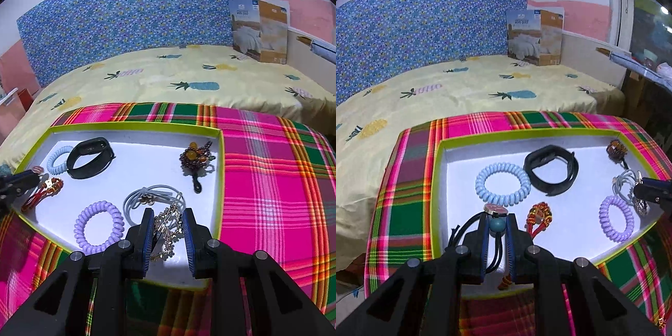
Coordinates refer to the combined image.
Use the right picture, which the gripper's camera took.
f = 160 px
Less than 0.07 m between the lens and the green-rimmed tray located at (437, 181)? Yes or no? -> No.
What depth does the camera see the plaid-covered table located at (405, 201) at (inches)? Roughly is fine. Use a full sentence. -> The distance between the lens and the plaid-covered table located at (405, 201) is 5 in.
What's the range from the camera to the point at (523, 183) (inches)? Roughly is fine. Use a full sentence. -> The z-distance from the camera to the point at (523, 183) is 6 in.
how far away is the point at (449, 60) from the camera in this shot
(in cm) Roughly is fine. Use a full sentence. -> The point at (449, 60) lies at roughly 98 cm from the camera.
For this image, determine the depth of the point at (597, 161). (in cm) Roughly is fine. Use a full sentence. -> The point at (597, 161) lies at roughly 20 cm from the camera.
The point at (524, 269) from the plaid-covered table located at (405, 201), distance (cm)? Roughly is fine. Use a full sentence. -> A straight line from the point at (524, 269) to the plaid-covered table located at (405, 201) would be 14 cm long.
